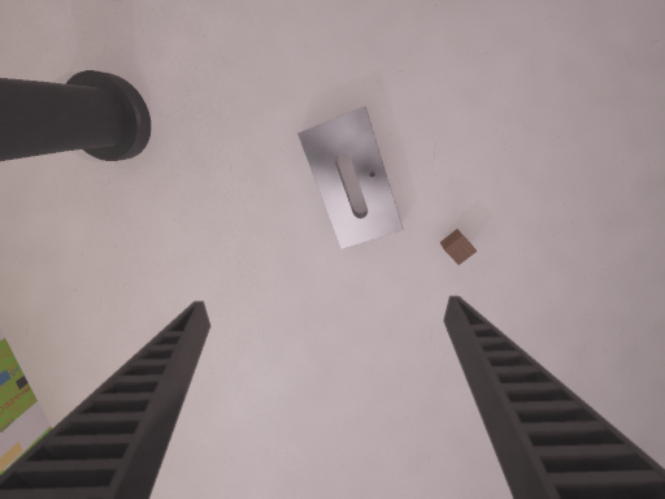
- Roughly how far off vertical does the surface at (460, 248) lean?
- 89°
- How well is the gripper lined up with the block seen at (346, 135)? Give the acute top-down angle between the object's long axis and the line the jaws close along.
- 70°
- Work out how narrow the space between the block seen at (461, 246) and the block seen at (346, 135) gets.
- 1.9 in
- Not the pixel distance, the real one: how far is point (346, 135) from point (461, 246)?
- 6.6 in
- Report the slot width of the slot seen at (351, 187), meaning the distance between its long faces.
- 0.7 in
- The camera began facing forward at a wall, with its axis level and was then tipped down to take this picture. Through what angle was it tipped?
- 68°
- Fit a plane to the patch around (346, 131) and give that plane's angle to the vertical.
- 90°
